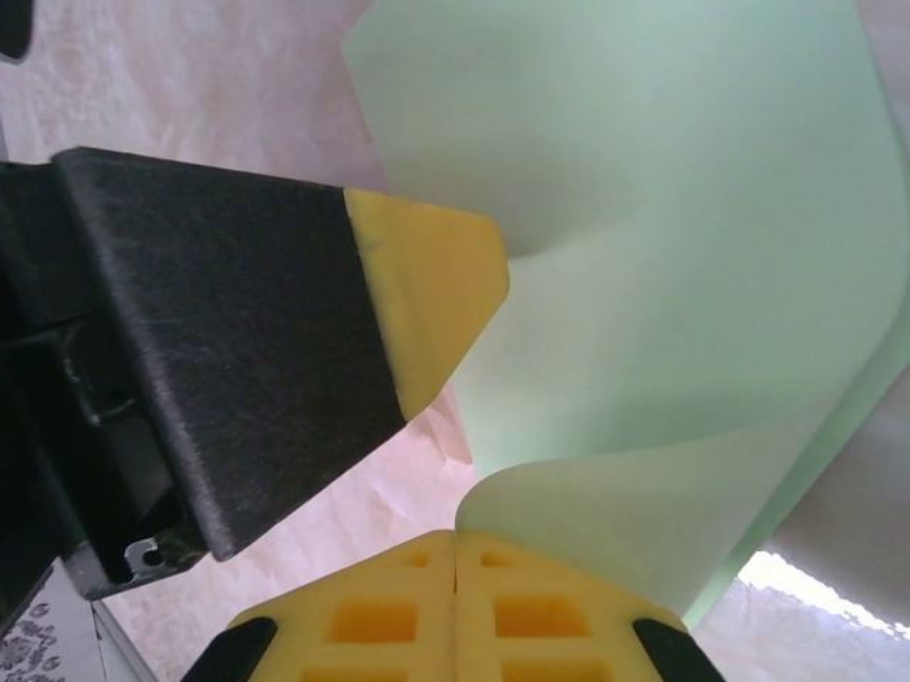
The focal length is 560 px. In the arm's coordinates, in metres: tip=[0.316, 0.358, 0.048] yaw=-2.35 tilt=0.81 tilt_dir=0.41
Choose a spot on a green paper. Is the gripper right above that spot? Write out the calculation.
Green paper: pixel (684, 164)
Spot straight below the gripper: (575, 492)
Gap right in the image ≈ 0.019 m
Gap up in the image ≈ 0.065 m
Image right, in the arm's axes = (cos(yaw), sin(yaw)) = (cos(-2.35), sin(-2.35)) = (-0.703, -0.711)
Image up, in the arm's axes = (-sin(yaw), cos(yaw)) = (0.711, -0.703)
Move = gap right × image right + gap up × image up = 0.019 × (-0.703, -0.711) + 0.065 × (0.711, -0.703) = (0.033, -0.059) m
Goal = tip + move = (0.316, 0.358) + (0.033, -0.059) = (0.349, 0.299) m
Distance to move = √(0.033² + (-0.059)²) = 0.068 m
Lined up (within 0.02 m)? 0.068 ≥ 0.02, so no
